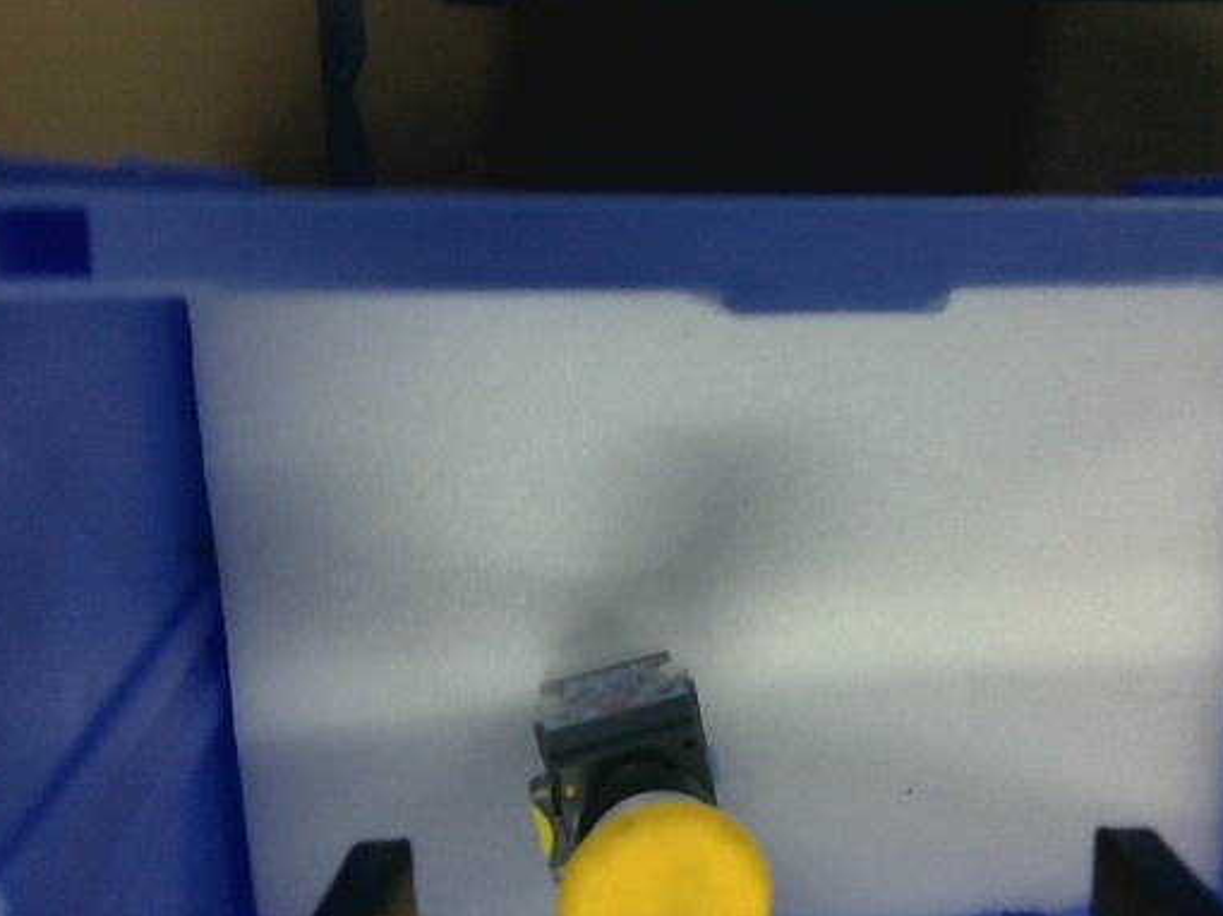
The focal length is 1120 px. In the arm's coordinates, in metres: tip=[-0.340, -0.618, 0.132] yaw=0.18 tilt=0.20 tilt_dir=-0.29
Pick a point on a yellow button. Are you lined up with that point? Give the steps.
Yellow button: at (667, 888)
Spot straight below the gripper: (634, 612)
Error right in the image ~ -0.005 m (as if seen from straight overhead; perspective puts the point's pixel right of the landing spot)
Error up in the image ~ -0.024 m
Image right, in the arm's axes = (cos(yaw), sin(yaw)) = (cos(0.18), sin(0.18)) = (0.984, 0.179)
Image up, in the arm's axes = (-sin(yaw), cos(yaw)) = (-0.179, 0.984)
Move = error right * image right + error up * image up = -0.005 * (0.984, 0.179) + (-0.024) * (-0.179, 0.984) = (-0.001, -0.025) m
Target = tip + move = (-0.340, -0.618) + (-0.001, -0.025) = (-0.341, -0.643) m
Length of the move = sqrt((-0.001)**2 + (-0.025)**2) = 0.025 m
Lined up (within 0.02 m)? 0.025 >= 0.02, so no
